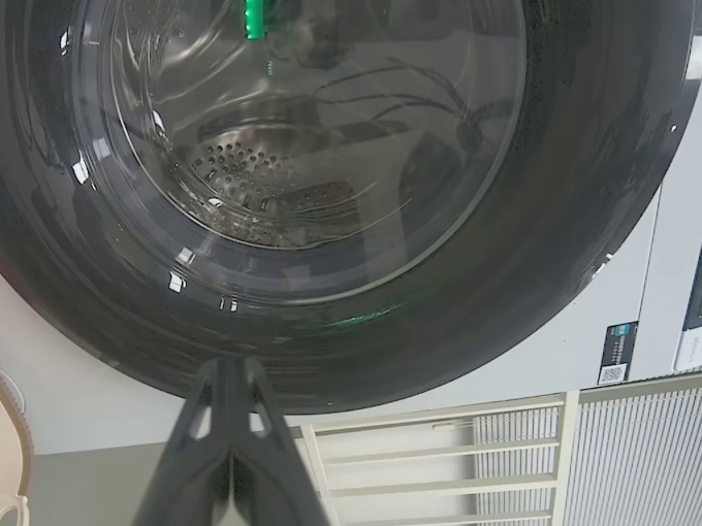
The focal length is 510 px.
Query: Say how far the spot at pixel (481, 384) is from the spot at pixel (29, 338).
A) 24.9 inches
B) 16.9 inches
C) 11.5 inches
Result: B
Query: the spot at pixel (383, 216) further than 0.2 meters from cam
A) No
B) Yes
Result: B
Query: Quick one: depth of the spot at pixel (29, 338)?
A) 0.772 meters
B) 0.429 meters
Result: B
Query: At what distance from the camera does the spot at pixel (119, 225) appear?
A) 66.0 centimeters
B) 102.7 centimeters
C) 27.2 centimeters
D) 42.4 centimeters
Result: D
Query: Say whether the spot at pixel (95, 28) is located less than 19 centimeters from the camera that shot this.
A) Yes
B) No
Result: B
